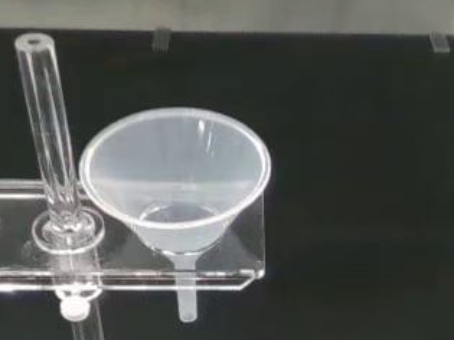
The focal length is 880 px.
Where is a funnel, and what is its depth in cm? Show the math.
Location: (175, 172)
Edge pixels: (135, 234), (260, 141)
Size in pixels = √((260 - 135)² + (234 - 141)²) = 156 px
Physical size ≈ 7.6 cm
Distance from the camera = focal length × physical size / size in pixels = 880 × 7.6 / 156 = 42.9 cm
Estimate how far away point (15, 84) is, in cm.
88.2
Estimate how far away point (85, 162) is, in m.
0.421
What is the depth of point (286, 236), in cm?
73.4
